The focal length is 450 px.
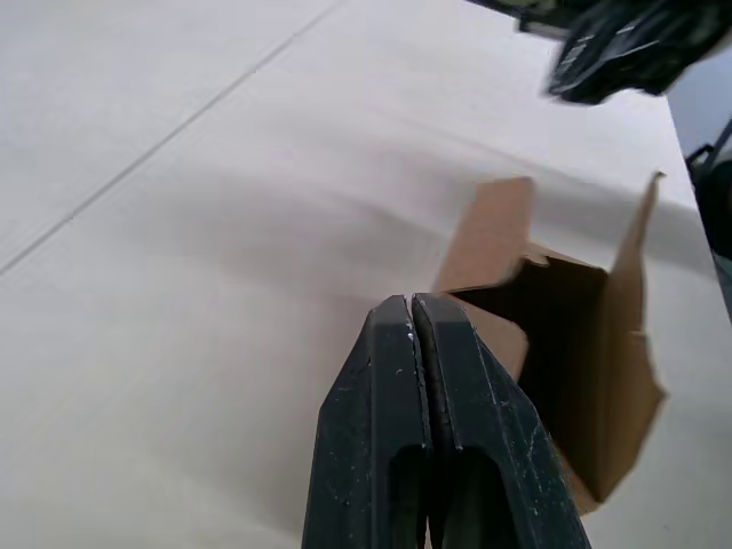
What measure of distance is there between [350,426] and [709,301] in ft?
1.132

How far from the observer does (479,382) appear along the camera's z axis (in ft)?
0.207

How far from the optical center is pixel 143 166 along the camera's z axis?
0.299m

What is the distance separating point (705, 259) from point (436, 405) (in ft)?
1.228

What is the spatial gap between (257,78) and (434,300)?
0.377m

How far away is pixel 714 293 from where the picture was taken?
1.032 feet

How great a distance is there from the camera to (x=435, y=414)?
0.202 ft

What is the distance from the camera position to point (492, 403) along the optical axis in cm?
6.1

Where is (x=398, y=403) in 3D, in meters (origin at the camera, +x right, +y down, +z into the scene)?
(0.004, 0.018, 0.061)

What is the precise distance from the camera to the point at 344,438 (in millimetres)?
59

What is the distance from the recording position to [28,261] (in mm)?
235

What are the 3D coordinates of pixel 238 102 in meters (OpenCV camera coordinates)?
(-0.105, -0.140, 0.367)

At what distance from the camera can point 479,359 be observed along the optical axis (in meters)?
0.067

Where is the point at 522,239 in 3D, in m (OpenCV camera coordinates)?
(0.042, -0.009, 0.121)

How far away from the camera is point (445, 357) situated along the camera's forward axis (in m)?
0.067
